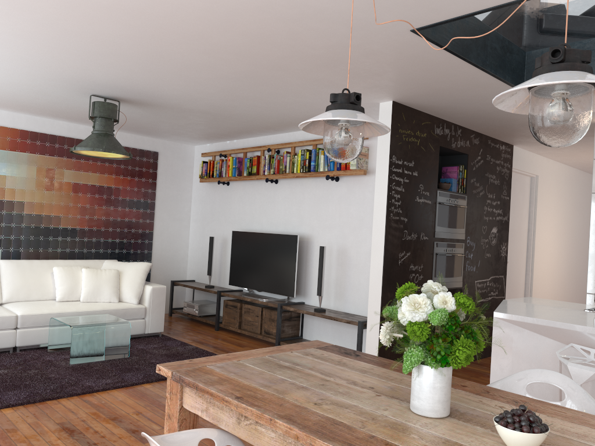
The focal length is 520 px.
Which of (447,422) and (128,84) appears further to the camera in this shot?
(128,84)

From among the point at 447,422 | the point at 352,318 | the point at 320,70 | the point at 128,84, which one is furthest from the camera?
the point at 352,318

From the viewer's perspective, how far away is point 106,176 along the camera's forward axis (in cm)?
682

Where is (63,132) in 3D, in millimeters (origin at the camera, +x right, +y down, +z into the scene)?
(-2928, -1128, 6436)

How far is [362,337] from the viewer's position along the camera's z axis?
4.85 meters

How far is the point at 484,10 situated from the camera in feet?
8.63

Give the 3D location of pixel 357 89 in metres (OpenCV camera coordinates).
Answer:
(0.49, -1.09, 4.23)

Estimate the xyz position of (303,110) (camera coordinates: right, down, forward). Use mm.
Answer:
(54, -1108, 5079)

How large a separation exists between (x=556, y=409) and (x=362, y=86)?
114 inches

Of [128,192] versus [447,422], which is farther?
[128,192]

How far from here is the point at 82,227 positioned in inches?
261

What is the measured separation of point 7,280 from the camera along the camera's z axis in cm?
531

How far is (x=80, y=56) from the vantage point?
12.4ft

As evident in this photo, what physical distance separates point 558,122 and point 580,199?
292 inches

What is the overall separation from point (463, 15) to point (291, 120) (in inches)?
118

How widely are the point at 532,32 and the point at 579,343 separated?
2.13 metres

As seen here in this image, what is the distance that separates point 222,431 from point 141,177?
579cm

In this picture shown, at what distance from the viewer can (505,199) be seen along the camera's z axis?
20.0 ft

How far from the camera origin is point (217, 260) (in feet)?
23.6

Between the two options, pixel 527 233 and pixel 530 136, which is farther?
pixel 527 233

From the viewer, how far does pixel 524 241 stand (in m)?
6.75

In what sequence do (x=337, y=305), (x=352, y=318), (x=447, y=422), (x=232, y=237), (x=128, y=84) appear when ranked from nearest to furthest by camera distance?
1. (x=447, y=422)
2. (x=128, y=84)
3. (x=352, y=318)
4. (x=337, y=305)
5. (x=232, y=237)

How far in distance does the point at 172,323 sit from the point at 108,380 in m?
2.63
